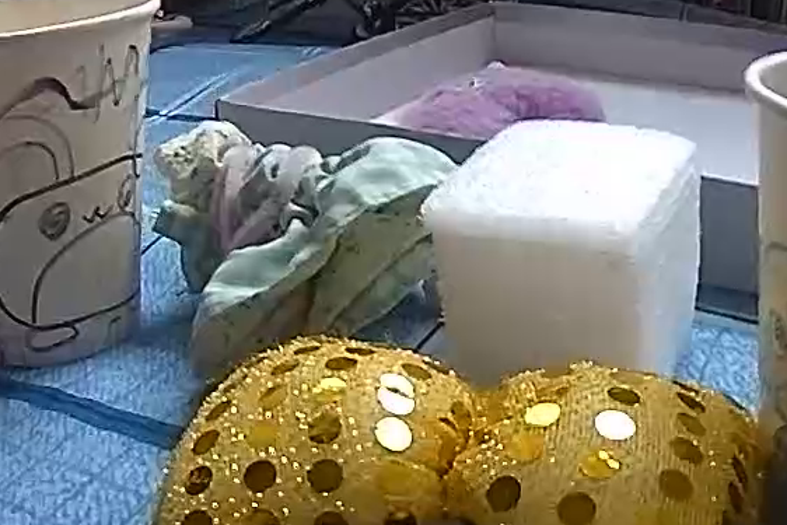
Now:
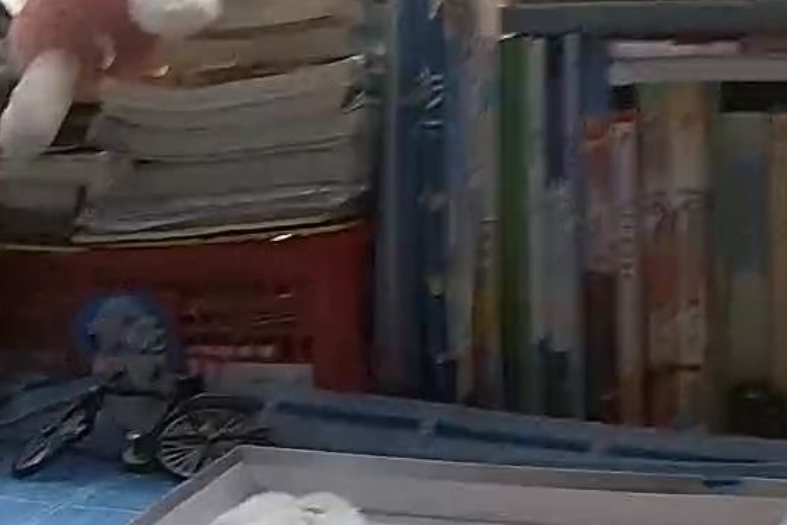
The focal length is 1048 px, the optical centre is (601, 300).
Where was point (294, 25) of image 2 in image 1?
out of view
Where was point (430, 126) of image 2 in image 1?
out of view
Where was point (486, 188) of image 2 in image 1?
out of view
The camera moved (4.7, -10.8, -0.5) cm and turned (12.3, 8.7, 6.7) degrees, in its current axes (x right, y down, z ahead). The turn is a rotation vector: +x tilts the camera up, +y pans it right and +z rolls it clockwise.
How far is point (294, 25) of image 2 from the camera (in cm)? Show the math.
Same point in image 1: out of view, so can't triangulate
Estimated depth ≈ 64.7 cm
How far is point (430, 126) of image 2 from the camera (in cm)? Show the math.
Same point in image 1: out of view, so can't triangulate
Estimated depth ≈ 63.9 cm
